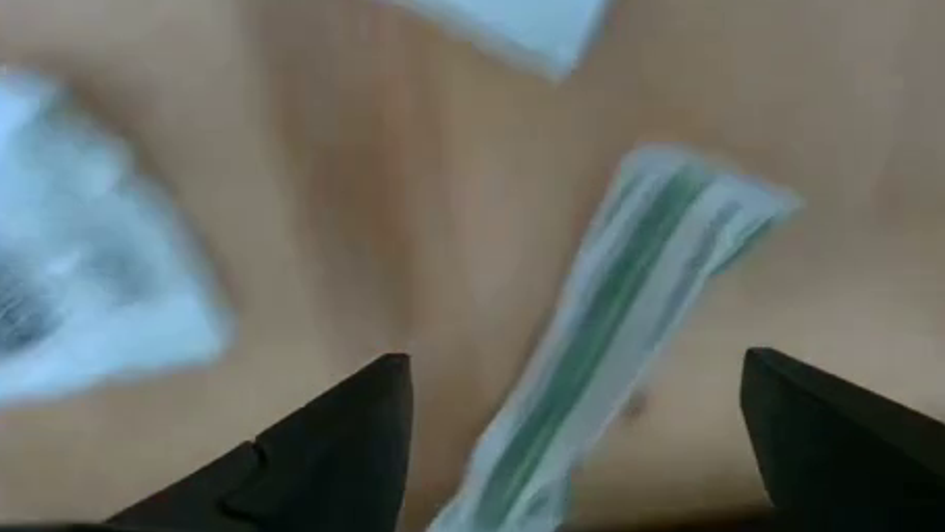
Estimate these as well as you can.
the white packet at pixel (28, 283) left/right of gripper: Left.
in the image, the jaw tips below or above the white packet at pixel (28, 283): Below.
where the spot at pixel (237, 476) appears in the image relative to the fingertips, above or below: Below.
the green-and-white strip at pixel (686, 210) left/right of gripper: Right.
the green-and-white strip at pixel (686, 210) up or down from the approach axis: Up.
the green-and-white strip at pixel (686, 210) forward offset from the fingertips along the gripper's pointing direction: 0.6 cm.
